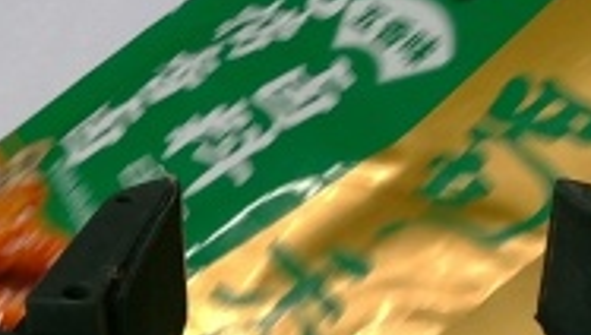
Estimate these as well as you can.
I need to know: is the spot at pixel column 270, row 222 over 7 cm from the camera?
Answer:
Yes.
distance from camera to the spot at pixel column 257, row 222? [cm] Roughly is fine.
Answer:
Approx. 15 cm.
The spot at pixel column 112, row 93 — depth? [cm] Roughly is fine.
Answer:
Approx. 21 cm.
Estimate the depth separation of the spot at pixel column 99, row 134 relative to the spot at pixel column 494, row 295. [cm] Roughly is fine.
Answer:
Approx. 7 cm.
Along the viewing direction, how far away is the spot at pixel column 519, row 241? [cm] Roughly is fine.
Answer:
Approx. 13 cm.
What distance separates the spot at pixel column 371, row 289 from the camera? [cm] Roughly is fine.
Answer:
Approx. 13 cm.
